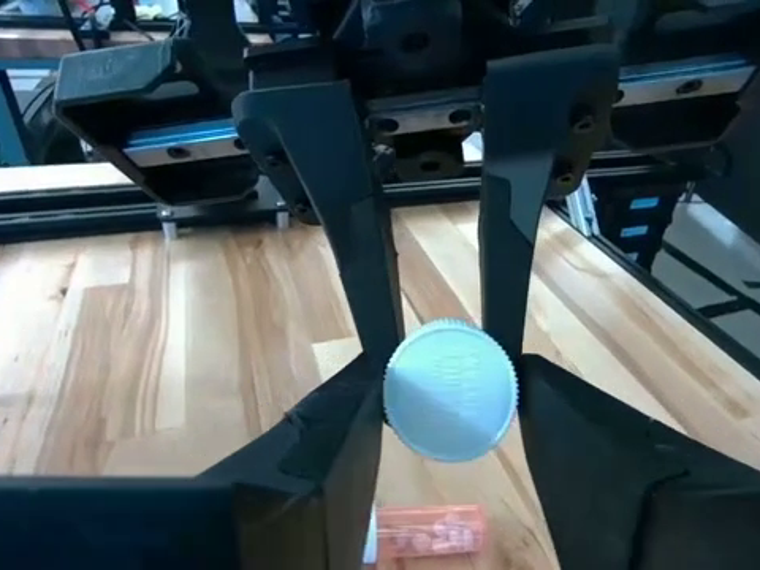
**Question:** Find the distance between the white cap @ (448,379) and the camera.
**Answer:** approx. 9.9 cm

**Question:** How wide do my fingers need to spread to hold the white cap @ (448,379)?
**Answer:** approx. 2.6 cm

